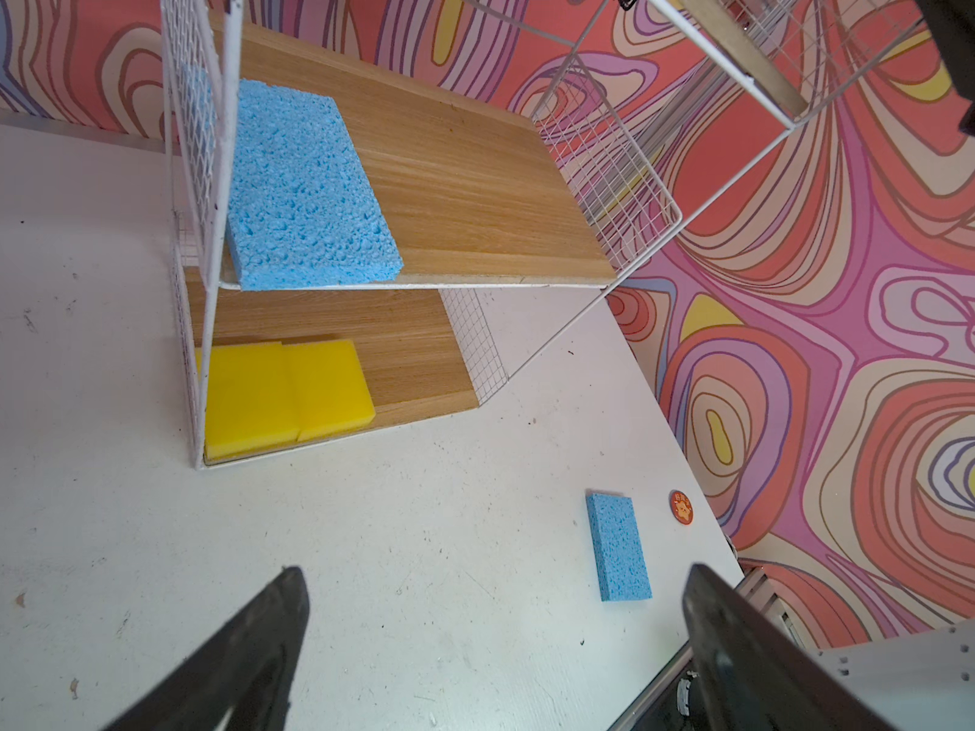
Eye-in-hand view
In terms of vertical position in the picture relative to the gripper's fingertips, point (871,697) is further down.
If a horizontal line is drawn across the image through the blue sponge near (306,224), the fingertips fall below it.
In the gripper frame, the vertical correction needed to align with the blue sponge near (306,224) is 5 centimeters up.
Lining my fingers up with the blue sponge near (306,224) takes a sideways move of 9 centimeters to the left.
